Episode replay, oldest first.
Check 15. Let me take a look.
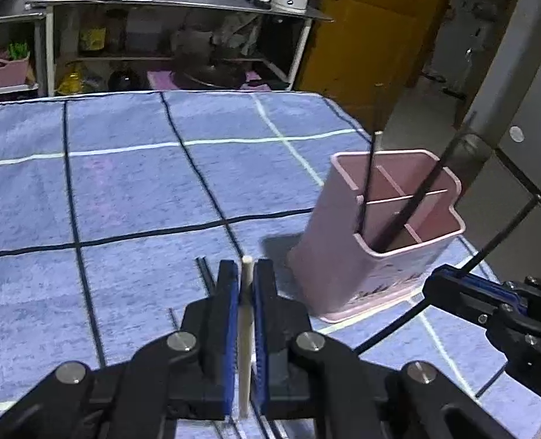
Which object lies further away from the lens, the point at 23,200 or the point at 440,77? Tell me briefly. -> The farther one is the point at 440,77.
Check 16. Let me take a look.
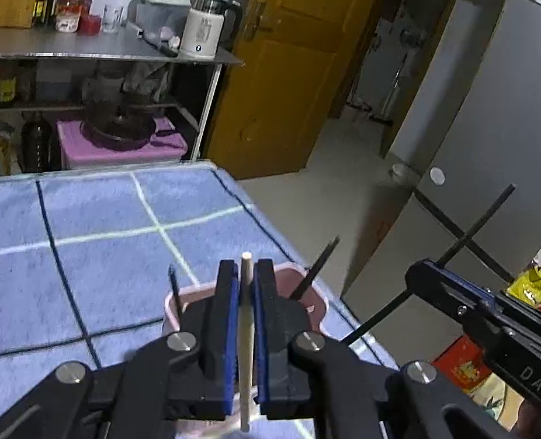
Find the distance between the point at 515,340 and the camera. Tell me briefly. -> The camera is 12.0 centimetres from the point at 515,340.
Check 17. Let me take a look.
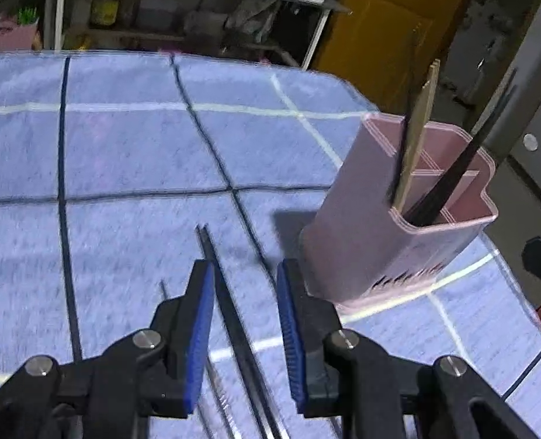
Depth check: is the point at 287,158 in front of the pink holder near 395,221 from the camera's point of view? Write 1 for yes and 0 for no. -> 0
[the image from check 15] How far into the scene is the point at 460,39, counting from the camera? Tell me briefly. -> It's 317.4 centimetres away.
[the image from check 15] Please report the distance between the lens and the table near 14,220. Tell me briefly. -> About 31.6 centimetres from the camera.
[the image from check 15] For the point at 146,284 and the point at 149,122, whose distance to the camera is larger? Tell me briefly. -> The point at 149,122 is further away.
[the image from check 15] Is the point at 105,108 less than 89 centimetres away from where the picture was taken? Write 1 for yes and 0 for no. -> 1
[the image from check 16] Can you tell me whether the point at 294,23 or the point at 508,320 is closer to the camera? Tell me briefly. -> It looks like the point at 508,320 is nearer.
